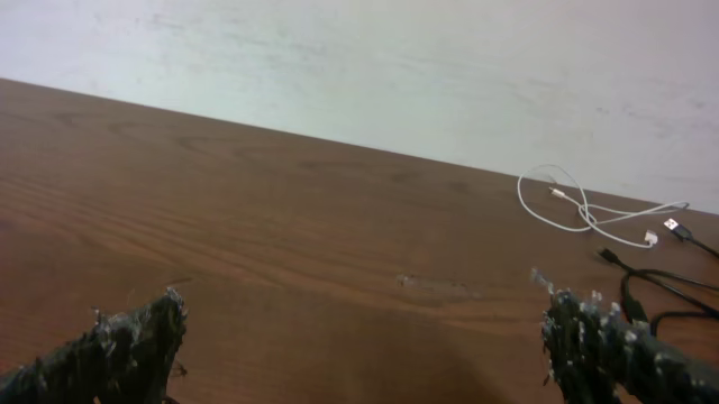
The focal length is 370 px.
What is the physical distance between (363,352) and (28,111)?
640 millimetres

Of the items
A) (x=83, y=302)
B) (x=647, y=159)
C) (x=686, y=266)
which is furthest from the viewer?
(x=647, y=159)

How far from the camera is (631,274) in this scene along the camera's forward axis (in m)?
0.415

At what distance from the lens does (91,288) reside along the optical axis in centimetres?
29.8

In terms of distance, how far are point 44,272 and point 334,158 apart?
36.9cm

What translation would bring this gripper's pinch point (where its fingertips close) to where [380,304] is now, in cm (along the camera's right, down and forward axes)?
(2.2, 5.8, 23.1)

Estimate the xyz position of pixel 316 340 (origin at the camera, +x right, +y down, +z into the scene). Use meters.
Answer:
(-0.031, 0.110, 0.286)

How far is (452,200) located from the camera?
1.666 feet

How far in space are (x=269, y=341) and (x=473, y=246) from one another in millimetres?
253

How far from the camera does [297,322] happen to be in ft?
0.978

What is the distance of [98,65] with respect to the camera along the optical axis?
0.621 metres

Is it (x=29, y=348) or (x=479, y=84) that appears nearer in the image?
(x=29, y=348)

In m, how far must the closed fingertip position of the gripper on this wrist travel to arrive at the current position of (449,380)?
0.215

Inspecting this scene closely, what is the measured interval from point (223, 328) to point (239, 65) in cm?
44.6

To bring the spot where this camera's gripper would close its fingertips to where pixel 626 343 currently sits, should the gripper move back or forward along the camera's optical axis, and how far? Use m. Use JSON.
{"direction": "back", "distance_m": 0.028}

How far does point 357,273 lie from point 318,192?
15.3 centimetres

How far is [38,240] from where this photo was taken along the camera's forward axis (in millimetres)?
335

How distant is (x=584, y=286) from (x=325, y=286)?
10.93 inches

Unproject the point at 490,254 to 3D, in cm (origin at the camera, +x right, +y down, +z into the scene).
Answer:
(15.2, 6.1, 41.2)

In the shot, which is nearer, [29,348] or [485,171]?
[29,348]

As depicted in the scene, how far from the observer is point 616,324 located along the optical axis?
0.071m

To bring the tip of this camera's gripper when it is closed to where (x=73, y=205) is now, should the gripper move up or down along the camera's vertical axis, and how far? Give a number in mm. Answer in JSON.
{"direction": "up", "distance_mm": 29}

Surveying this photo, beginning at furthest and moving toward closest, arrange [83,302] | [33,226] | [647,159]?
[647,159] > [33,226] > [83,302]

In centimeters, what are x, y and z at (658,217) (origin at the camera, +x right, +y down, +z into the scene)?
(46.1, 2.6, 55.0)

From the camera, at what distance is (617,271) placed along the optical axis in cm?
41.9

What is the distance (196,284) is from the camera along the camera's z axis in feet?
1.041

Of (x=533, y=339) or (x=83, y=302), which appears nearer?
(x=83, y=302)
